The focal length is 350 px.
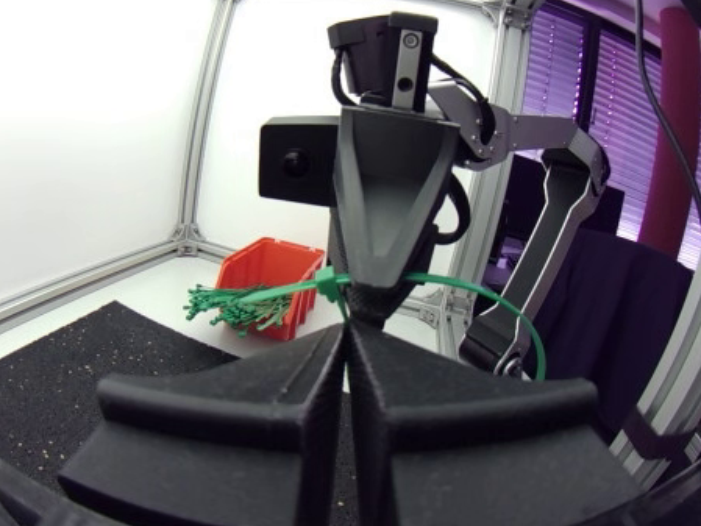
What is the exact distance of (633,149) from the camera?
203.0 centimetres

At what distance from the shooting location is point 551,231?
390mm

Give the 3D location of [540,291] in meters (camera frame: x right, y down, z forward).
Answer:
(0.236, 0.039, 0.395)

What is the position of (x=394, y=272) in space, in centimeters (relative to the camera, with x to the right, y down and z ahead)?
(1.1, 0.3, 9.2)

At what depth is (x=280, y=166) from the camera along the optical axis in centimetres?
18.3

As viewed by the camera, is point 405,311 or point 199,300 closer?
point 199,300

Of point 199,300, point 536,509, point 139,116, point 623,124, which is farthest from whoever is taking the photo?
point 623,124

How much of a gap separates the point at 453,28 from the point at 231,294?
737mm

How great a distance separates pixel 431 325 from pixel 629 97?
8.941ft

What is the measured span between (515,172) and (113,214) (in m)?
1.629

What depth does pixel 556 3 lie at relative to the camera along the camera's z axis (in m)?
1.769

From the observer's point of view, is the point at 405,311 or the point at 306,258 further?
the point at 405,311

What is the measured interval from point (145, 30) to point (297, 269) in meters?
0.626

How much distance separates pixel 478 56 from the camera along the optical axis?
66.9cm

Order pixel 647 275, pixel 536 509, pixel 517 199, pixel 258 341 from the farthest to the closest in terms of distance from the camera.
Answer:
pixel 517 199, pixel 647 275, pixel 258 341, pixel 536 509

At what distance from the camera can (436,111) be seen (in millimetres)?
225

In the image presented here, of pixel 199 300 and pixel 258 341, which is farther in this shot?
pixel 258 341

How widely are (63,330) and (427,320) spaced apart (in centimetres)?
73.6

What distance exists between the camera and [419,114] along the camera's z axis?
0.138 m

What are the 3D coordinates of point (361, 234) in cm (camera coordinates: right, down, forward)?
(0.3, -0.8, 9.9)

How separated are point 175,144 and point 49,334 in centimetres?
56.9

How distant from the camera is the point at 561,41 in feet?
6.193

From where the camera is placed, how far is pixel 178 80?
0.706 m
